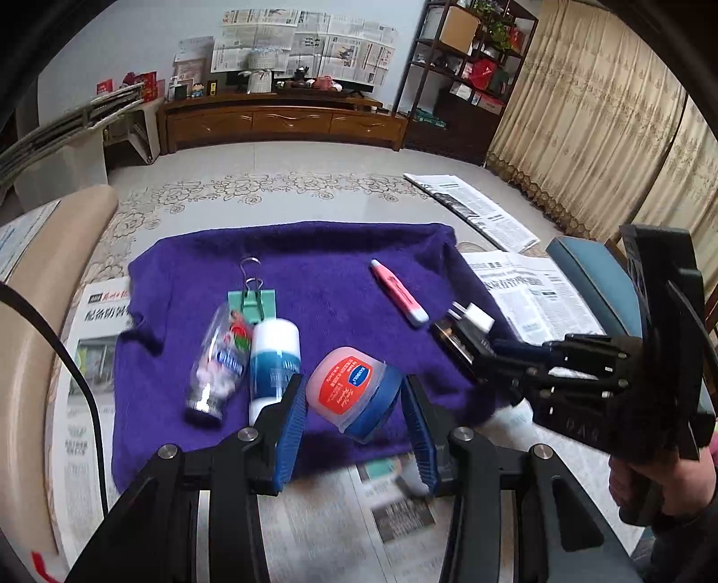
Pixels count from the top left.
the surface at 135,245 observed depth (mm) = 255
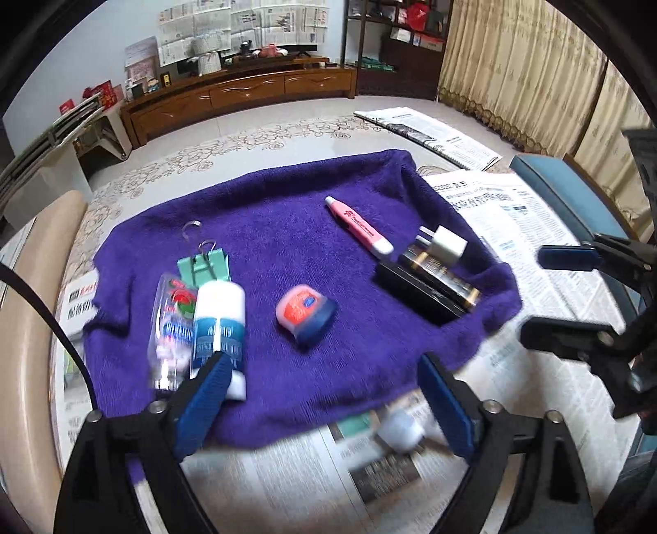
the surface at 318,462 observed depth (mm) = 131
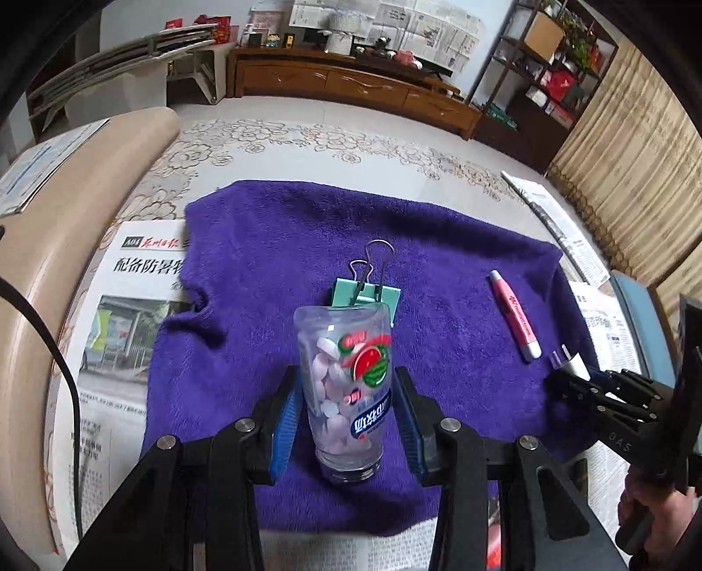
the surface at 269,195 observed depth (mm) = 178
